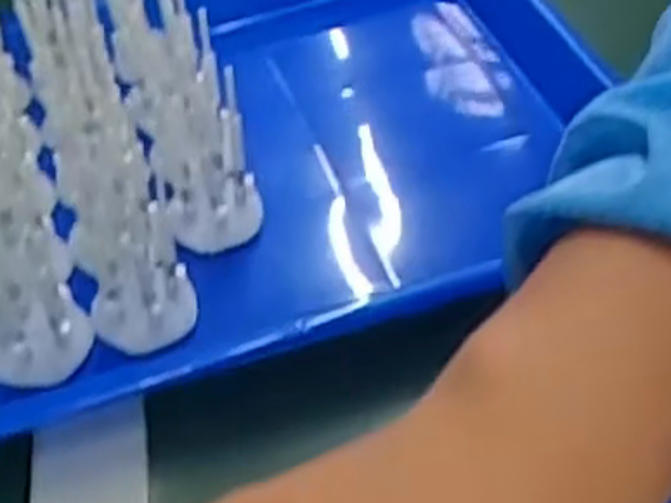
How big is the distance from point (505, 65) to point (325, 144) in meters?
0.103

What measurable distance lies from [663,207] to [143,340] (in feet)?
0.660

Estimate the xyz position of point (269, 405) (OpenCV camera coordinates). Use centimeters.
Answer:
(-2.3, 5.4, 40.5)

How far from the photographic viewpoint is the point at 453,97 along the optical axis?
1.752 feet

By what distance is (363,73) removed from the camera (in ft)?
1.786

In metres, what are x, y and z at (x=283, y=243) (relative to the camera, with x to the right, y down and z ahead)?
(-0.022, -0.003, 0.482)

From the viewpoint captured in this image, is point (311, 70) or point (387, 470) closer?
point (387, 470)

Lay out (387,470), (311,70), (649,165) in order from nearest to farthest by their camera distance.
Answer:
1. (387,470)
2. (649,165)
3. (311,70)

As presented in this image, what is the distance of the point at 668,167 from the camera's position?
0.994 feet

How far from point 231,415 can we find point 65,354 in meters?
0.066

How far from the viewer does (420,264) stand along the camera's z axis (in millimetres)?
444

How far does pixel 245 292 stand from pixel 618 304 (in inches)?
7.15

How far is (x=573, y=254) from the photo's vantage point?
315 mm

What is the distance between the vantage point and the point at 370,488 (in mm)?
270

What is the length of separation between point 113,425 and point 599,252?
17.4 centimetres

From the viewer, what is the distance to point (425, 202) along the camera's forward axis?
1.576 feet

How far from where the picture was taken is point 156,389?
1.259ft

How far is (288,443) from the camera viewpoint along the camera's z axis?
0.417 metres

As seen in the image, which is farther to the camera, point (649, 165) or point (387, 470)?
point (649, 165)

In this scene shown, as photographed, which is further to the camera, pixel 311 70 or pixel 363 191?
pixel 311 70

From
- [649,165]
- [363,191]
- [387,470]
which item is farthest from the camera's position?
[363,191]

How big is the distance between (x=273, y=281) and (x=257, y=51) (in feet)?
0.483

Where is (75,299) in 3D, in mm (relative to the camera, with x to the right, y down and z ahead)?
(-98, 18, 429)
